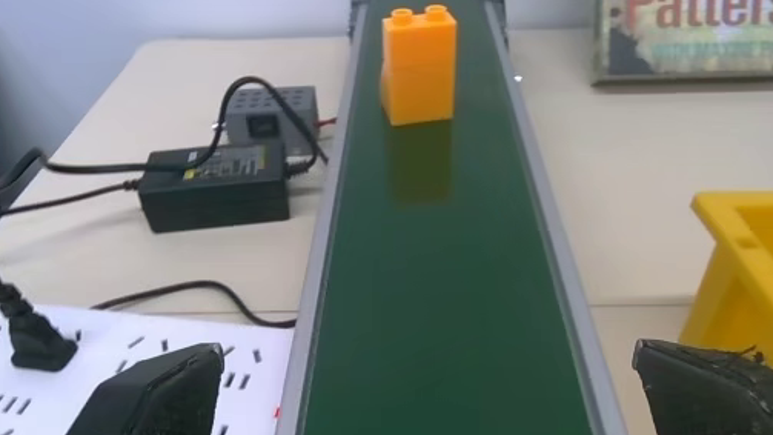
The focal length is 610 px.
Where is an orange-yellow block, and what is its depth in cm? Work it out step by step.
Pixel: (420, 42)
Endpoints: (418, 14), (418, 122)
Span in the image = 122 - 14 = 108 px
Physical span ~ 4.9 cm
Distance from the camera = focal length * physical span / span in the image = 610 * 4.9 / 108 = 27.7 cm
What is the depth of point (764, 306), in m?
0.19
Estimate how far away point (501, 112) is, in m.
0.31
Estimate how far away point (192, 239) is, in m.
0.37
